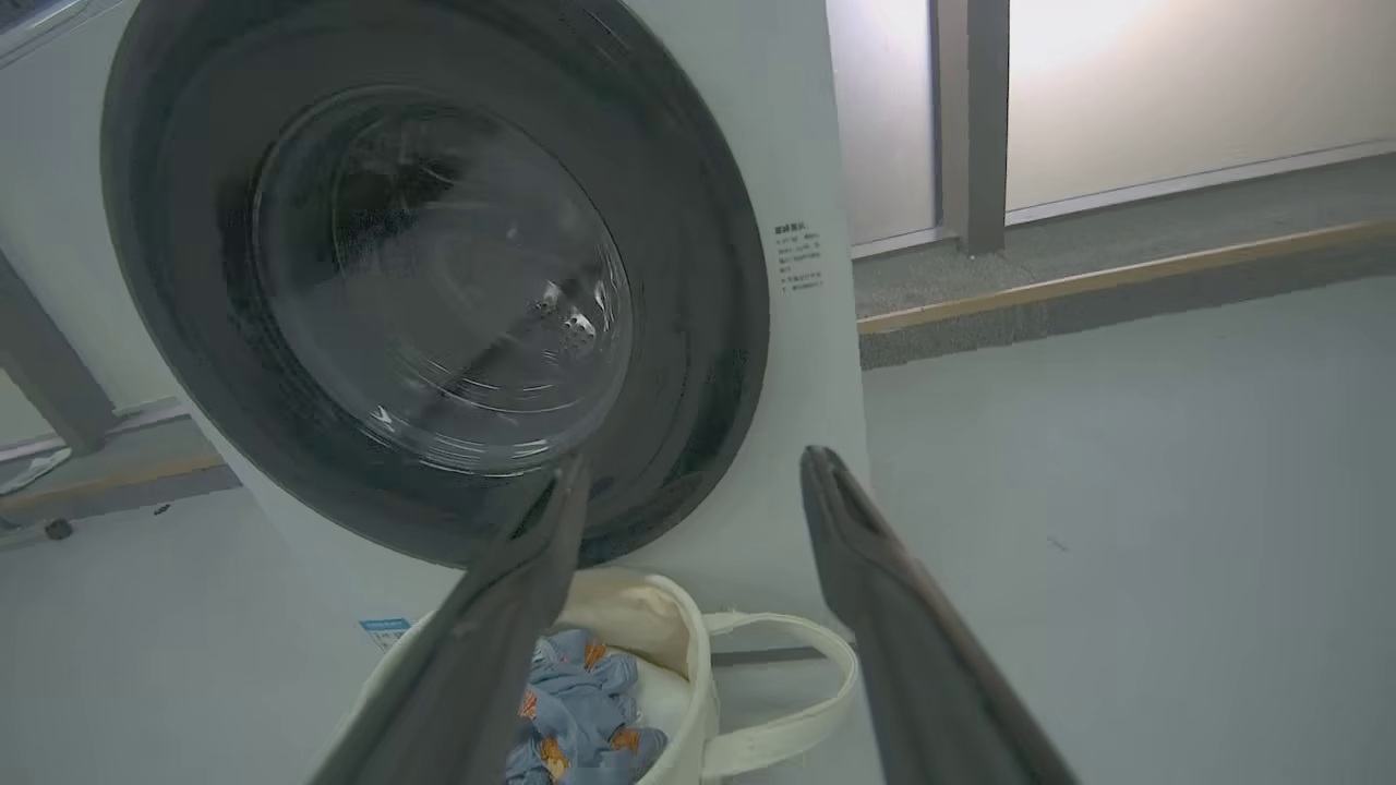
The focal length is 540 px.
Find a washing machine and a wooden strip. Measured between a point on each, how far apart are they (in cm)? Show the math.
Washing machine: pixel (477, 221), depth ≈ 41.4 cm
Wooden strip: pixel (1228, 260), depth ≈ 101.3 cm
Offset across the image ≈ 124.3 cm
Depth offset = 101.3 - 41.4 = 59.9 cm
Total distance = √(offset across the image² + depth offset²) = √(124.3² + 59.9²) = 138.0 cm
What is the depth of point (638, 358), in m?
0.415
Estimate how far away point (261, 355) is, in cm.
44.6
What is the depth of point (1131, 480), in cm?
73.2
